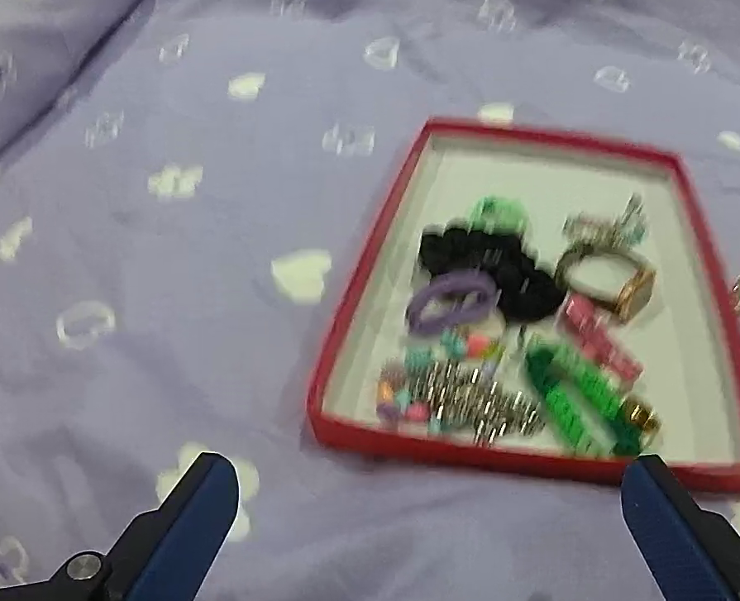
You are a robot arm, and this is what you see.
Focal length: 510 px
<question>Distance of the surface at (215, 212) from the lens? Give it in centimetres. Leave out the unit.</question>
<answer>34.5</answer>
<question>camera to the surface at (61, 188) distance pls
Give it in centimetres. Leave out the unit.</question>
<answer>37.2</answer>
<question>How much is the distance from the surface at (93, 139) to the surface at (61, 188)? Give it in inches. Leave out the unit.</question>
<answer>3.1</answer>
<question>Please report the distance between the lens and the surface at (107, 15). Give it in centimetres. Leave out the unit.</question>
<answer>51.3</answer>
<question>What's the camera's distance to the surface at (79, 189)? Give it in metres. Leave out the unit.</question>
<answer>0.370</answer>
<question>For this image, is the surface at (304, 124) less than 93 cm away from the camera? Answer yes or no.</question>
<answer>Yes</answer>
